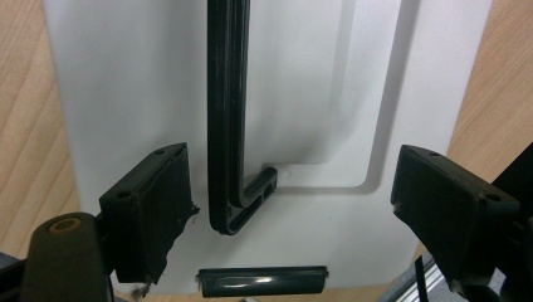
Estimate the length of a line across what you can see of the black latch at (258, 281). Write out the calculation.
Actual span ≈ 7.0 cm
Edges: (199, 283), (326, 280)
Apparent span = sqrt((326 - 199)^2 + (283 - 280)^2) = 127 px
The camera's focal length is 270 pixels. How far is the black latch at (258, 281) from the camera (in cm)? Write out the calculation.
Distance from the camera = focal length * actual span / apparent span = 270 * 7.0 / 127 = 14.9 cm
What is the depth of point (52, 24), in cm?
10.4
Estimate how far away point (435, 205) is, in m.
0.081
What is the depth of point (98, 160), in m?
0.123
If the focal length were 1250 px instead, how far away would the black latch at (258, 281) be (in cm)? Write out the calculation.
Distance from the camera = focal length * actual span / apparent span = 1250 * 7.0 / 127 = 68.9 cm
